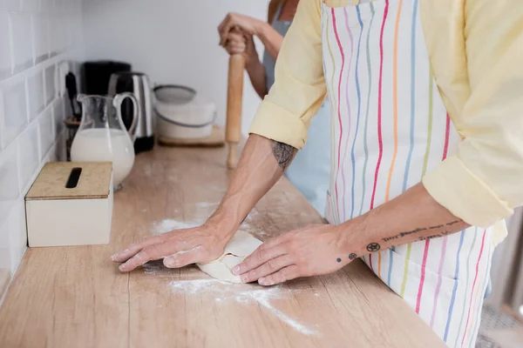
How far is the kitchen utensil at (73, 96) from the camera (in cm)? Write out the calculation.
Edges: (68, 71), (77, 121)
Physical size ≈ 12.2 cm
Apparent size = √((77 − 68)² + (121 − 71)²) = 51 px
Focal length ≈ 530 px
Distance from the camera = focal length × physical size ÷ apparent size = 530 × 12.2 ÷ 51 = 126.8 cm
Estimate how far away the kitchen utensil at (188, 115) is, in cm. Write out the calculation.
Edges: (154, 110), (216, 110)
Physical size ≈ 19.5 cm
Apparent size = 216 − 154 = 62 px
Distance from the camera = focal length × physical size ÷ apparent size = 530 × 19.5 ÷ 62 = 166.7 cm
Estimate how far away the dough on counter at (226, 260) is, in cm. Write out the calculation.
Edges: (242, 230), (216, 279)
Physical size ≈ 8.6 cm
Apparent size = √((242 − 216)² + (279 − 230)²) = 55 px
Distance from the camera = focal length × physical size ÷ apparent size = 530 × 8.6 ÷ 55 = 82.9 cm
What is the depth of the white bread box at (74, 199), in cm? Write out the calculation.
Edges: (25, 204), (113, 204)
Physical size ≈ 14.1 cm
Apparent size = 113 − 25 = 88 px
Distance from the camera = focal length × physical size ÷ apparent size = 530 × 14.1 ÷ 88 = 84.9 cm
